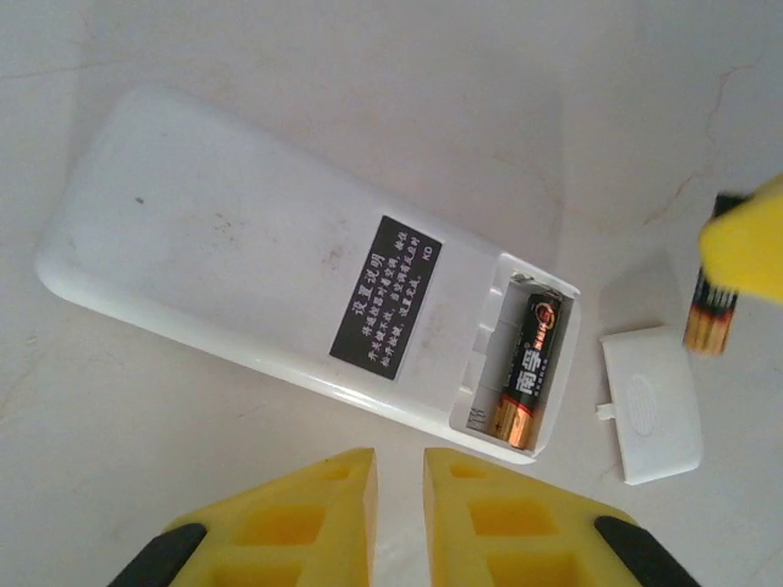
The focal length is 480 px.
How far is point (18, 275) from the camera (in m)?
0.108
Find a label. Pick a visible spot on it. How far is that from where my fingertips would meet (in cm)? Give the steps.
Where the fingertips would meet: at (400, 471), depth ≈ 9.4 cm
Label: at (384, 305), depth ≈ 11.7 cm
Ahead = object depth - fingertip depth = 11.7 - 9.4 = 2.3 cm
Right of the fingertips ≈ -0.3 cm
Down from the fingertips ≈ -3.2 cm
Total distance = sqrt(ahead^2 + right^2 + down^2) = sqrt(2.3^2 + (-0.3)^2 + (-3.2)^2) = 4.0 cm
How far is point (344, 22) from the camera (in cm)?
14.4
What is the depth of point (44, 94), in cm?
11.4
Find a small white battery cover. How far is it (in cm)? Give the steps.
Location: (653, 409)
Edge pixels: (633, 331), (659, 477)
Apparent size = sqrt((659 - 633)^2 + (477 - 331)^2) = 148 px
True size ≈ 4.7 cm
Depth = focal length * true size / apparent size = 480 * 4.7 / 148 = 15.2 cm
